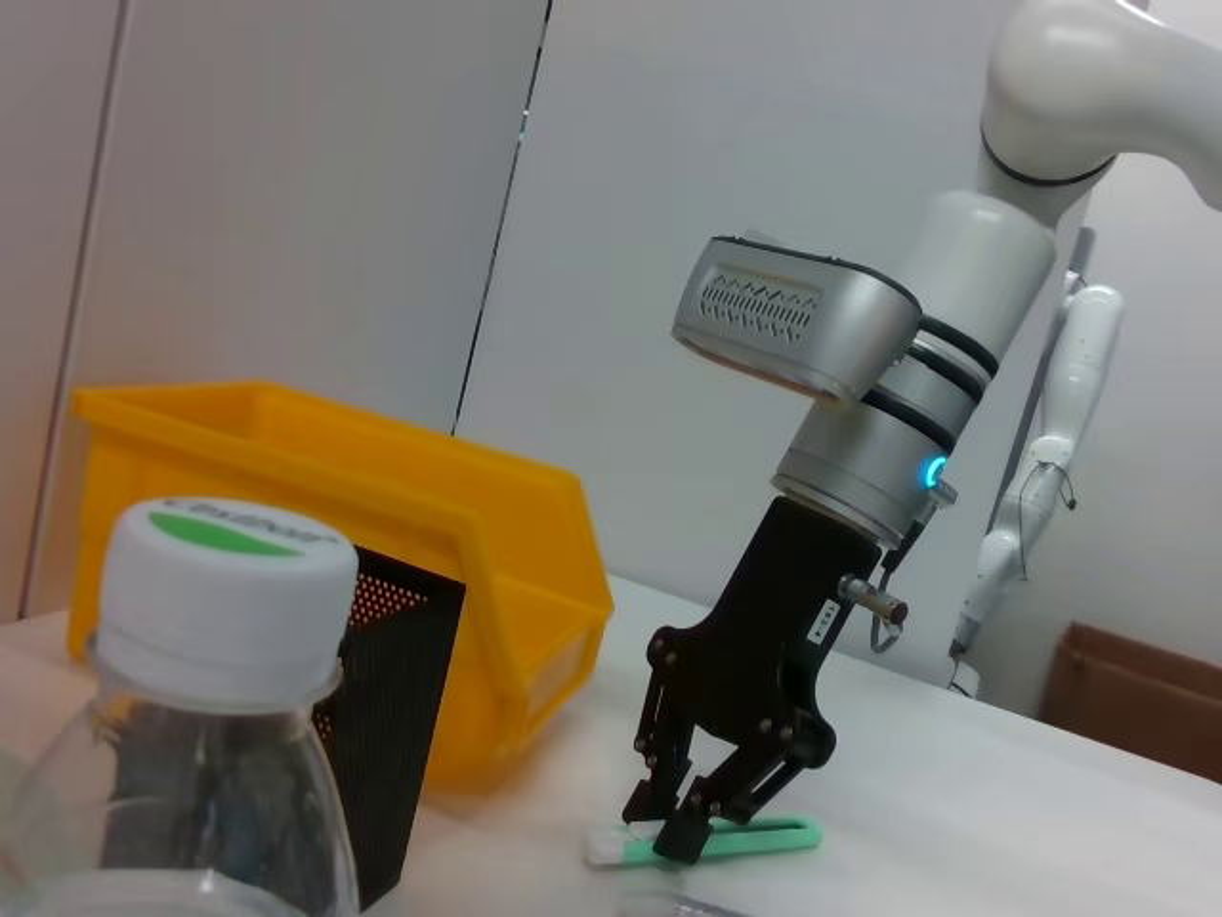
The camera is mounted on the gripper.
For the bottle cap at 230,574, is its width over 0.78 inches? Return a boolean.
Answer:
True
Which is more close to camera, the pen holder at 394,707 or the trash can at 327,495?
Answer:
The pen holder.
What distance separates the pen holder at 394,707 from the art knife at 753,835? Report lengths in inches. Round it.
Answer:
Around 8 inches.
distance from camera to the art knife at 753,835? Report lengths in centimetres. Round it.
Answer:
It's 49 centimetres away.
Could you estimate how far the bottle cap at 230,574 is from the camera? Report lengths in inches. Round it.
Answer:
The depth is 6 inches.
